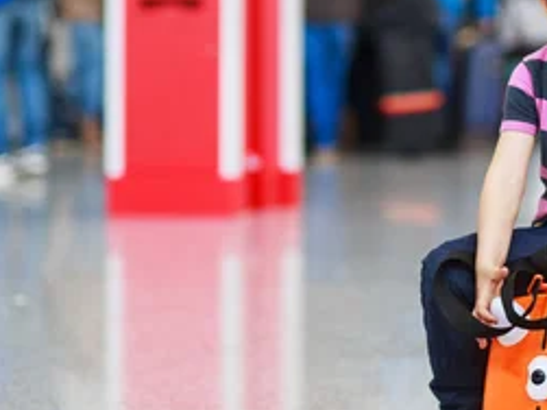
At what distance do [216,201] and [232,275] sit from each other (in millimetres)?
2361

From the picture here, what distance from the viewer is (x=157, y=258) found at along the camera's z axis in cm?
783

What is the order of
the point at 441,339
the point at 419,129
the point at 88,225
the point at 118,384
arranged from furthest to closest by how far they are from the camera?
the point at 419,129
the point at 88,225
the point at 118,384
the point at 441,339

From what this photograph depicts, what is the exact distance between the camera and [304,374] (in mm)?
5123

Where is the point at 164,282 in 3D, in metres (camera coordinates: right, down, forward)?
(-0.34, 0.24, 7.09)

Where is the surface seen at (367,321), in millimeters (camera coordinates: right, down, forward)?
(248, 308, 6019)

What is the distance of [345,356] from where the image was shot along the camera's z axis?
539 cm

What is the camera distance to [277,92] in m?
10.3

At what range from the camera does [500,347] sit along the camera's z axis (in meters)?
3.58

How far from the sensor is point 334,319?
607 centimetres

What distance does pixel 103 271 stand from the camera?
743 centimetres

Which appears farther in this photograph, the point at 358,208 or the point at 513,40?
the point at 513,40

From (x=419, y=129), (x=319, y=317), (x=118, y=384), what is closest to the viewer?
(x=118, y=384)

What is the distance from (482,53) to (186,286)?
322 inches

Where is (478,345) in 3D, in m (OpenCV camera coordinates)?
(0.33, 0.23, 3.67)

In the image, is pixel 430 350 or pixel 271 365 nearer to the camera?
pixel 430 350

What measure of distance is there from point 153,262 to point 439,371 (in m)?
4.04

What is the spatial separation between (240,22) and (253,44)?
56 centimetres

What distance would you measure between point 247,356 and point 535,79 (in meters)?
1.88

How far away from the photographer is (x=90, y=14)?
15.1 m

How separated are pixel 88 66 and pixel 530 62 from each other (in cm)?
1170

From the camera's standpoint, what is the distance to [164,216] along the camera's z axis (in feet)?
31.2

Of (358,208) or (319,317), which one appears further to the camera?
(358,208)
